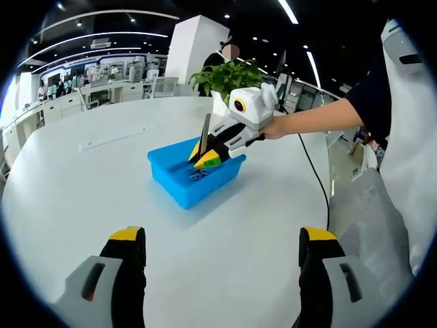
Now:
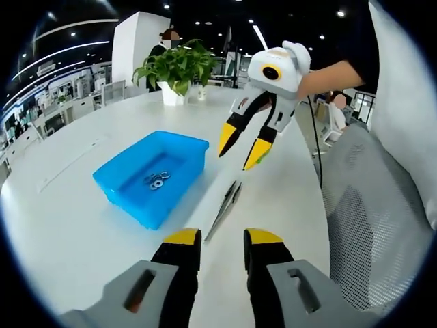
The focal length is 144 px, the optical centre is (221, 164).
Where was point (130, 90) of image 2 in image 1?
[181, 88]
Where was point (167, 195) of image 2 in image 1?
[205, 186]
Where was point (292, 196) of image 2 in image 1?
[301, 218]
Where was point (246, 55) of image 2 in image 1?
[297, 79]
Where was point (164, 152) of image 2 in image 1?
hidden
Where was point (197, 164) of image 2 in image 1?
[232, 171]
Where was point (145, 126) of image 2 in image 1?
[193, 128]
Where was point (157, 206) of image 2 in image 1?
[195, 191]
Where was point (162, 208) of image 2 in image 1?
[198, 194]
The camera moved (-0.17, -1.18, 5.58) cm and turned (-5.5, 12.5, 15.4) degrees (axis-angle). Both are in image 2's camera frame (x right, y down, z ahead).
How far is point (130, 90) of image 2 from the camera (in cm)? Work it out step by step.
Same point in image 1: (181, 88)
Lens distortion: too large to triangulate
Depth by eye ~ 233.9 cm
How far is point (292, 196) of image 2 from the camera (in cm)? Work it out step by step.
Same point in image 1: (301, 218)
Lens distortion: too large to triangulate
Depth by eye ~ 23.3 cm
